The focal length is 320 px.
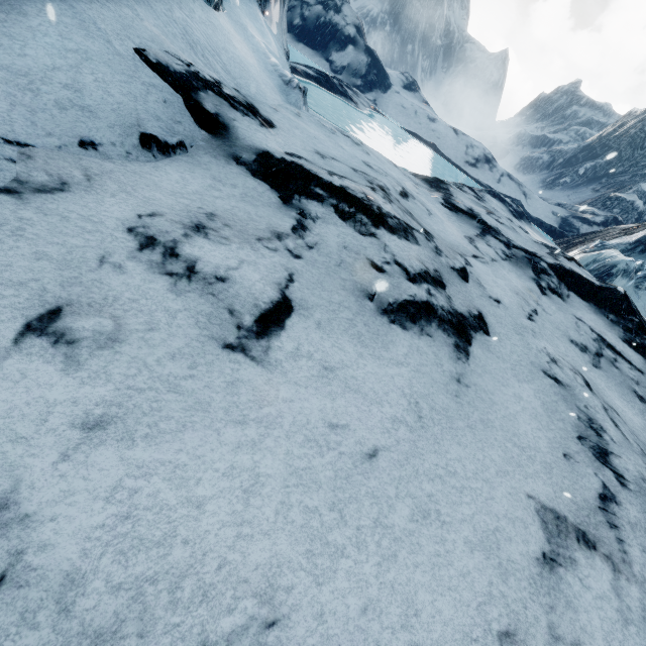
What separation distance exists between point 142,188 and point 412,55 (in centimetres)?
9113

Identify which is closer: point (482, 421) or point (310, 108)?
point (482, 421)

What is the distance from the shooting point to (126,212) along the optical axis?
300cm

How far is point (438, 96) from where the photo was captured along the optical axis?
7769 centimetres

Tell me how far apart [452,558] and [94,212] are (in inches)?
158

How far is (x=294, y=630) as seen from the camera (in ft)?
5.37

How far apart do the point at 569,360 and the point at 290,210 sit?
648 cm

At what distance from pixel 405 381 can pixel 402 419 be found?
52 centimetres

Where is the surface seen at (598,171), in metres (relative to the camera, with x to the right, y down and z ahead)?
(43.64, -24.10, 51.25)

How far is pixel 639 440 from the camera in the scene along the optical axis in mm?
5715

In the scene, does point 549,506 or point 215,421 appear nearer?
point 215,421

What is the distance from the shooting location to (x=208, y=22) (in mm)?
7605

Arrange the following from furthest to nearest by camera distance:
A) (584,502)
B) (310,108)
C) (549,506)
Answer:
(310,108) → (584,502) → (549,506)

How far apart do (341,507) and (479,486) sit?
5.25 feet

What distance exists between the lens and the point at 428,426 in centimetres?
321

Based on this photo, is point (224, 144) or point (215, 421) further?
point (224, 144)

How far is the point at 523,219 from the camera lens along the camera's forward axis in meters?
23.9

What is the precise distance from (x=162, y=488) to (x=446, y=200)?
12434 millimetres

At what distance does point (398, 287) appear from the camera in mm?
4559

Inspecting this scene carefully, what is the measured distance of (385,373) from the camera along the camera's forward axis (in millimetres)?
3377

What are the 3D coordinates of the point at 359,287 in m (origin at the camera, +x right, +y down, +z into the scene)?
(0.47, -0.46, 4.12)

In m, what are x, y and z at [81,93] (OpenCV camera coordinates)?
(-2.71, -2.58, 3.63)

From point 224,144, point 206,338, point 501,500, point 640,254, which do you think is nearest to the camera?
point 206,338
